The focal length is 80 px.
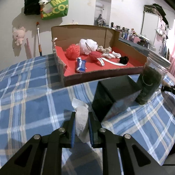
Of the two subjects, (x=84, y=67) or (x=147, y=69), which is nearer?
(x=147, y=69)

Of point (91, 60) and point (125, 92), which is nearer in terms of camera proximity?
point (125, 92)

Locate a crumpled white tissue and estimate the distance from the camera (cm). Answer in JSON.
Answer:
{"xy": [81, 121], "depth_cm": 9.8}

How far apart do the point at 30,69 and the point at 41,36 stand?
0.960 metres

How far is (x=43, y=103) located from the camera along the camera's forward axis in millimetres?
149

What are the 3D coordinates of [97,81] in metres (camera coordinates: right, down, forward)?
(0.025, -0.015, 0.199)

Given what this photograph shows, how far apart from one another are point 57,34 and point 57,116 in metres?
0.341

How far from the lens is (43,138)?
0.061 m

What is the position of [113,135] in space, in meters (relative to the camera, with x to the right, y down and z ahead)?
(0.026, 0.045, 0.067)

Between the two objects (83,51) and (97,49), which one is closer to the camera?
(83,51)

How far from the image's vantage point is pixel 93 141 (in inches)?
2.55

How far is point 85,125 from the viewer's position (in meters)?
0.096

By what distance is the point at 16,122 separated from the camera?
10.5cm

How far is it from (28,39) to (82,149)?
4.159 feet

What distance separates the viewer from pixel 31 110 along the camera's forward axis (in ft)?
0.433

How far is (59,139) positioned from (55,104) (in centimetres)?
9.6

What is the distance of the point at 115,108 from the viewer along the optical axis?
0.361 ft

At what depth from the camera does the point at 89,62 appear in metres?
0.293
